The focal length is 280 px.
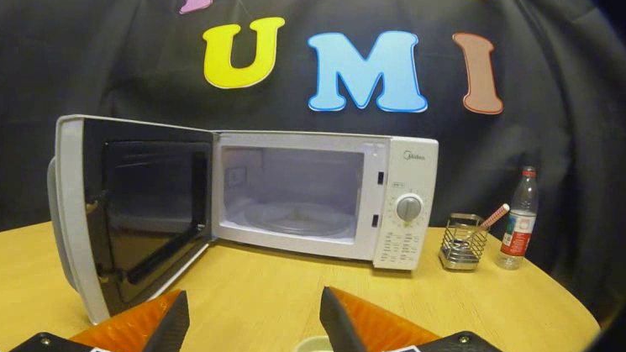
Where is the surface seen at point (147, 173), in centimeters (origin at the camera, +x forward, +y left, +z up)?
(26.9, 18.4, 0.5)

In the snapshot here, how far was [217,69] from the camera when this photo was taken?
2.770 ft

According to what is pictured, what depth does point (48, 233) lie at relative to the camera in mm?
401

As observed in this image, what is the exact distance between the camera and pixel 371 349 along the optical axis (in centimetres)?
8.4

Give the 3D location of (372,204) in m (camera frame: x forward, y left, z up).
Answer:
(0.442, -0.099, -0.052)

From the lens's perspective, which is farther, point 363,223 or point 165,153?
point 363,223

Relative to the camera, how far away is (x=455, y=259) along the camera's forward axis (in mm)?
434

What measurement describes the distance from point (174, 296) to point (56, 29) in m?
1.215

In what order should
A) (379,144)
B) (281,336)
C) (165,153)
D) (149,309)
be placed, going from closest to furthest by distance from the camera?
1. (149,309)
2. (281,336)
3. (165,153)
4. (379,144)

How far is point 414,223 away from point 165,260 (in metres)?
0.363

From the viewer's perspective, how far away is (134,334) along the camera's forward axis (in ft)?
0.249

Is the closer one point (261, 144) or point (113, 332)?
point (113, 332)

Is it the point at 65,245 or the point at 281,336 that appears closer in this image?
the point at 65,245

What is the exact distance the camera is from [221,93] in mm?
846

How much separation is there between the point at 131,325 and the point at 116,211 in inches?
6.76

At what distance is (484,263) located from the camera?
455mm

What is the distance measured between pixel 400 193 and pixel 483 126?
20.28 inches

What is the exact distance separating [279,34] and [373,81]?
36.2cm

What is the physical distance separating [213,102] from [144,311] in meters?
0.872

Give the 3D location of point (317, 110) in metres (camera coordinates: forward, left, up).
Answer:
(0.785, -0.017, 0.218)

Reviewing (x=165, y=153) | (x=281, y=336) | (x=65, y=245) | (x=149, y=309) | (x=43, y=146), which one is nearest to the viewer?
(x=149, y=309)

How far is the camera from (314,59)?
2.552 feet

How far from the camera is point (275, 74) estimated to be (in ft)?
2.647
